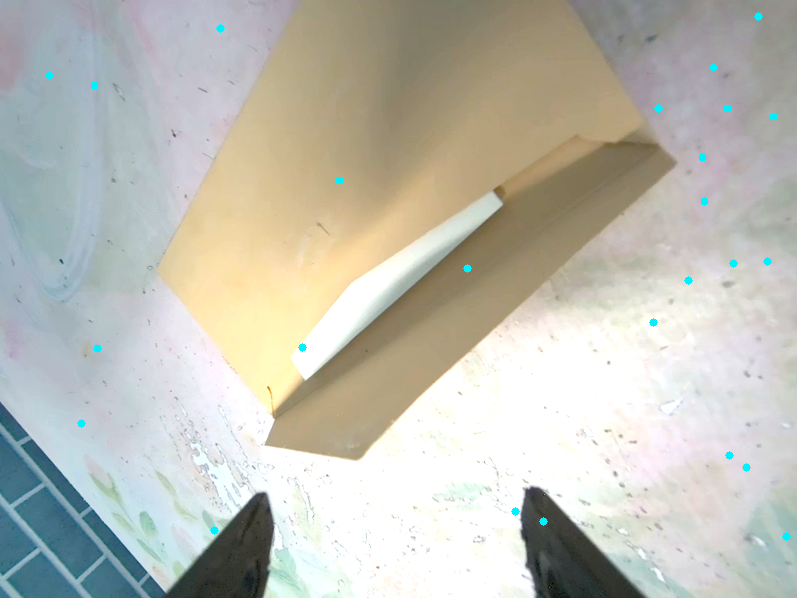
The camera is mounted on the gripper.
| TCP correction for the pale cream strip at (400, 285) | right 0.5 centimetres, up 2.9 centimetres |
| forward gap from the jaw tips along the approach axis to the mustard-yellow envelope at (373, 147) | 8.2 centimetres |
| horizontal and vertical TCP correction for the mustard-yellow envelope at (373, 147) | left 0.6 centimetres, up 8.0 centimetres |
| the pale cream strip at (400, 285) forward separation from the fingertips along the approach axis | 7.5 centimetres |
